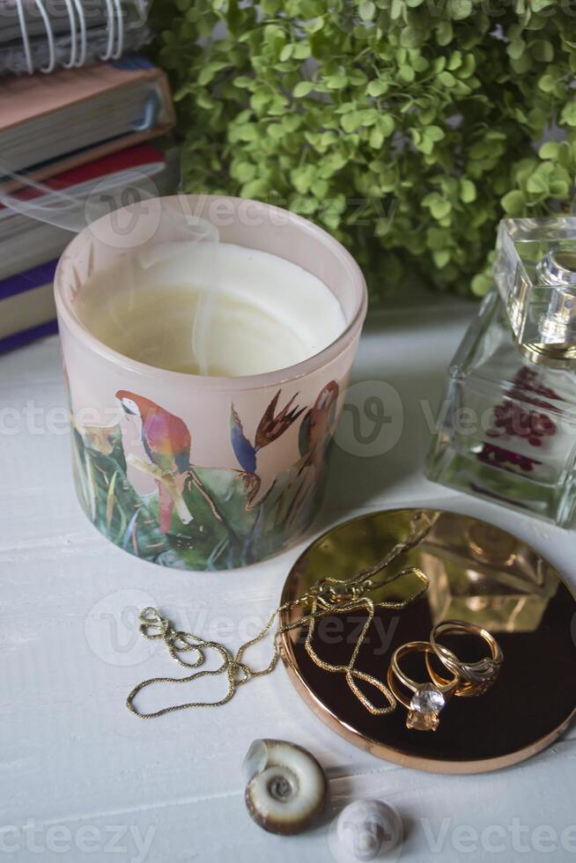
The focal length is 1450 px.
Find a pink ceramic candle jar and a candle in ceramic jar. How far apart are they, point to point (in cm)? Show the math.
Pink ceramic candle jar: at (193, 423), depth ~ 40.5 cm
Candle in ceramic jar: at (211, 308), depth ~ 47.9 cm
Gap across the image ~ 3.8 cm
Depth gap = 47.9 - 40.5 = 7.4 cm
Total distance = sqrt(gap across the image**2 + depth gap**2) = sqrt(3.8**2 + 7.4**2) = 8.3 cm
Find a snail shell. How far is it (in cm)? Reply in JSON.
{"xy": [283, 786], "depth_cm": 39.5}
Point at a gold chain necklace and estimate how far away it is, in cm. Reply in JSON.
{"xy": [319, 608], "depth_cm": 43.6}
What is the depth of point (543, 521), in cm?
47.9
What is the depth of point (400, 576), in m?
0.449
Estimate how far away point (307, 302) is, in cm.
47.0
